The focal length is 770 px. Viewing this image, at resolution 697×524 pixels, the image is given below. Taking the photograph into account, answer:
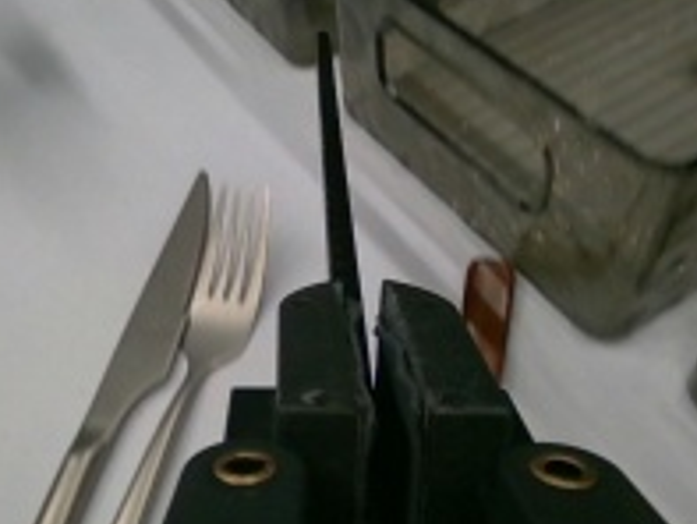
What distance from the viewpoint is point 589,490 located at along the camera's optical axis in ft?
0.222

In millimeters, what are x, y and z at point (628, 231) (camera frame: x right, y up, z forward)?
(73, 8, 211)

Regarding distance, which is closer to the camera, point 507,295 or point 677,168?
point 677,168

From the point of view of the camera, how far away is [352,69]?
298 mm

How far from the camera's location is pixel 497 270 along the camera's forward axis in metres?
0.258

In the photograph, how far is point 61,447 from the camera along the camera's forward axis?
233mm

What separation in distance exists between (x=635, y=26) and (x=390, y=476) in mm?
316

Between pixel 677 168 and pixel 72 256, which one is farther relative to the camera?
pixel 72 256

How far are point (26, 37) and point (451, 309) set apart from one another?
35.5cm

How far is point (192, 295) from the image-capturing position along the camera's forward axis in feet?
0.872

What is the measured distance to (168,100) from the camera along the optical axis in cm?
33.9

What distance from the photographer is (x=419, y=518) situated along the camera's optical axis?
0.076 m

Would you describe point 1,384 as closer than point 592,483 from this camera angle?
No

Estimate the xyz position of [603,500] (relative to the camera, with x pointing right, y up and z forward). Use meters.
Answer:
(0.021, -0.020, 0.066)

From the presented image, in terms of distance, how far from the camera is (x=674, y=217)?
203 millimetres

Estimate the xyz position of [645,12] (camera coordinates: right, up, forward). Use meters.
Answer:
(0.130, 0.110, 0.354)

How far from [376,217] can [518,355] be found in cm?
7.5

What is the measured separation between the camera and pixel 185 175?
308 mm

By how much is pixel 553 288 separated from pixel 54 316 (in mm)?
170

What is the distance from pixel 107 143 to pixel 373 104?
11.6 cm

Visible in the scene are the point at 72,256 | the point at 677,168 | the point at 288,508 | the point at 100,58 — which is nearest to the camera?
the point at 288,508

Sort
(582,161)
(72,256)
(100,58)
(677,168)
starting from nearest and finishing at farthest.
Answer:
1. (677,168)
2. (582,161)
3. (72,256)
4. (100,58)

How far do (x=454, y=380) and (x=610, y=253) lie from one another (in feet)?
0.510
